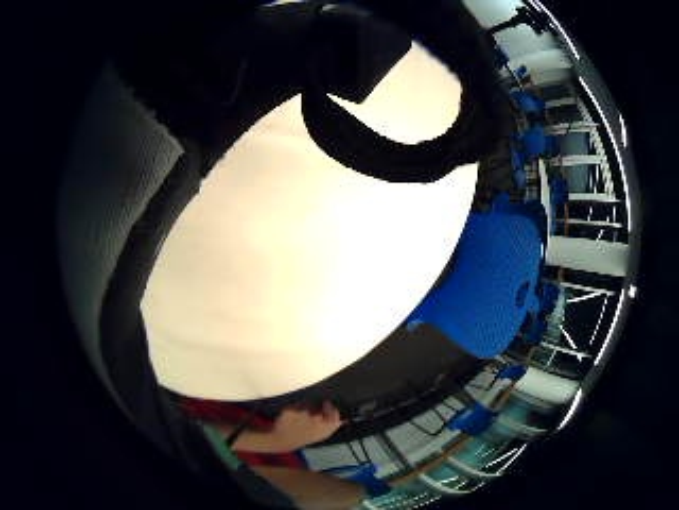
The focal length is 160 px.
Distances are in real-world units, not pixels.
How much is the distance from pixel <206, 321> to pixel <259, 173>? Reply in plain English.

The distance from pixel <206, 321> to pixel <259, 173> is 5.6 in.

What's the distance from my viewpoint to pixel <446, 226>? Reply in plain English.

The camera is separated from pixel <446, 226> by 7.7 in.

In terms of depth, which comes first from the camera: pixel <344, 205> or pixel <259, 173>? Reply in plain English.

Between pixel <344, 205> and pixel <259, 173>, the one more in the foreground is pixel <259, 173>.

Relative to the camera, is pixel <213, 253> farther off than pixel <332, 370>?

no

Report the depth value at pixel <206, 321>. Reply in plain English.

Pixel <206, 321> is at a depth of 4.3 in.

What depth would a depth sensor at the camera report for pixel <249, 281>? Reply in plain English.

Looking through the camera, pixel <249, 281> is about 4.7 in away.

